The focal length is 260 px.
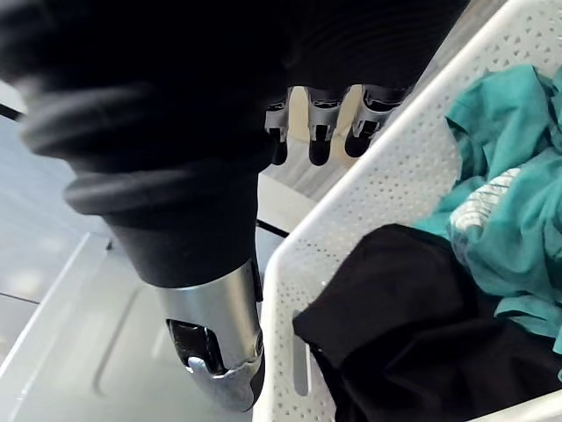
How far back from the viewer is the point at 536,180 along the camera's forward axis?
17.0 cm

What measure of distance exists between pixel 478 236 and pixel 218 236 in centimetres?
19.4

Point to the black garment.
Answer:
[413,308]

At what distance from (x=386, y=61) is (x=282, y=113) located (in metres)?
0.070

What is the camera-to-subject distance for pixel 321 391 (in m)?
0.264

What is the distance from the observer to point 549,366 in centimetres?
14.9

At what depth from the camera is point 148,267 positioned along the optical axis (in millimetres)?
63

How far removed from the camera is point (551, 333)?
153mm

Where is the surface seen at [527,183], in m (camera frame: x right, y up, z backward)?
(0.167, 0.024, -0.172)

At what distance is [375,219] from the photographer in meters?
0.295

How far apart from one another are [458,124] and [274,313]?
252 millimetres

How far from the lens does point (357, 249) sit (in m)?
0.297

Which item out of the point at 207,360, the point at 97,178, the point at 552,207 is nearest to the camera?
the point at 97,178

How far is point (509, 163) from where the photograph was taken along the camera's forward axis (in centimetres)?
19.3

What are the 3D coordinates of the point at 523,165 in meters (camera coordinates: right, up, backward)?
(0.177, 0.038, -0.184)

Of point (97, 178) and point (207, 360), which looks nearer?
point (97, 178)

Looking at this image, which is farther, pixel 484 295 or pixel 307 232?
pixel 307 232

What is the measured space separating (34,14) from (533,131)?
26.5 centimetres
